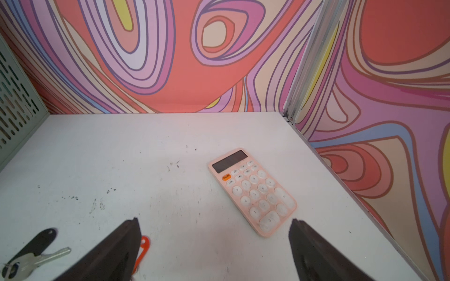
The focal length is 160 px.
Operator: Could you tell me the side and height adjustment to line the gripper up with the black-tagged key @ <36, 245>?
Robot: 22.1 centimetres to the left; 10.4 centimetres down.
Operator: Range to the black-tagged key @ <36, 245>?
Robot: 19.0 centimetres.
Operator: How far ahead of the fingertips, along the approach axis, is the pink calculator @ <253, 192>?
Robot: 13.5 centimetres.
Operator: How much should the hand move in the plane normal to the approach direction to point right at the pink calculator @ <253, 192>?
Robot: 5.7 centimetres to the right; 9.9 centimetres down.
